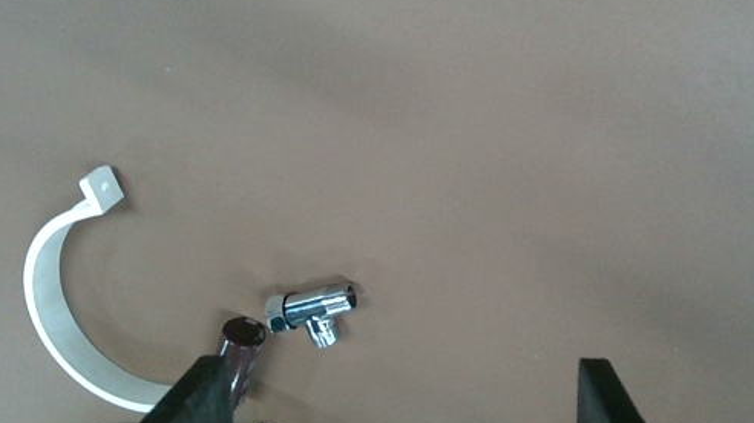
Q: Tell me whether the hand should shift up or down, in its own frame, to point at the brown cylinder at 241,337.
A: In the end effector's frame, pointing straight at the brown cylinder at 241,337 requires the gripper to move down.
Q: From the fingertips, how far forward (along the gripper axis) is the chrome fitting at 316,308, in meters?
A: Roughly 0.217 m.
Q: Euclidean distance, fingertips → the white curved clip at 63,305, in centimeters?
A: About 38.4 cm from the white curved clip at 63,305.
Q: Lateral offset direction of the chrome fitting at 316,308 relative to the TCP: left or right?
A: Left, no doubt.
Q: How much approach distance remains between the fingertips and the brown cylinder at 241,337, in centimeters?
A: 22.9 cm or so.
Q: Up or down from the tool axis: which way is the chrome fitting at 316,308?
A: In gripper coordinates, pointing straight at the chrome fitting at 316,308 requires the gripper to move down.
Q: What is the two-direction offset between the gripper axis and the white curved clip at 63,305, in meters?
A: The in-plane displacement from the gripper axis to the white curved clip at 63,305 amounts to 0.270 m left and 0.064 m down.
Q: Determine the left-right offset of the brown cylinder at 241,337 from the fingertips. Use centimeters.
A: Approximately 12.5 cm left.
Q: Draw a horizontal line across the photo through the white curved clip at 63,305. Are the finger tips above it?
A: No.
